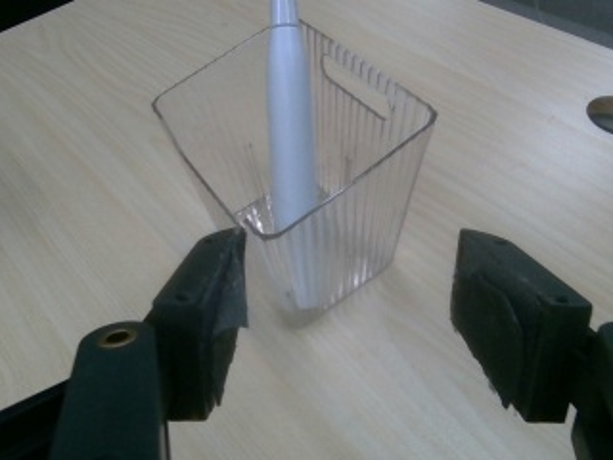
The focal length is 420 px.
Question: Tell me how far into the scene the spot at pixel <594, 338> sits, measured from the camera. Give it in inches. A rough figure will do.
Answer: 3 inches

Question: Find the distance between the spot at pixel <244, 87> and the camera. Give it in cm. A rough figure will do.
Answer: 23 centimetres

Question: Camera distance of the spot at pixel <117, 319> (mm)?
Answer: 258 millimetres

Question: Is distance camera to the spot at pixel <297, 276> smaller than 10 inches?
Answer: Yes

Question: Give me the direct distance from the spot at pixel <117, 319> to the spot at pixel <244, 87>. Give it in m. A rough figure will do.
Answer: 0.16 metres

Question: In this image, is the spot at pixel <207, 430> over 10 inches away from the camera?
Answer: No

